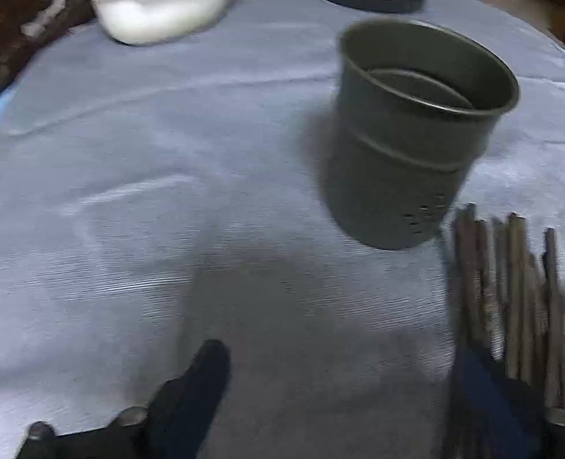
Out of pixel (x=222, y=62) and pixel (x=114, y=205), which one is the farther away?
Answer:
pixel (x=222, y=62)
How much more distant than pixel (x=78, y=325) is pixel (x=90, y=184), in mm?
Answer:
56mm
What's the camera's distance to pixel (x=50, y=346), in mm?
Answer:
163mm
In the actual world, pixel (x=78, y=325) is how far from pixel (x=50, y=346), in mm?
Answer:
24mm
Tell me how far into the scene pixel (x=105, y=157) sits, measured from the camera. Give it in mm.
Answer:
241mm
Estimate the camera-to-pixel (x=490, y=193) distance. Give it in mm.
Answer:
218mm
